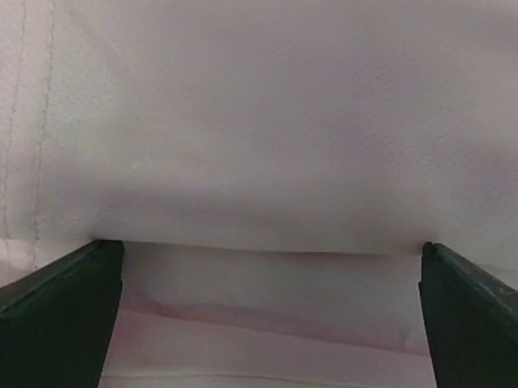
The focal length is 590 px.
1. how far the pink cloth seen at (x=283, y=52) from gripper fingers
roughly 5.0 centimeters
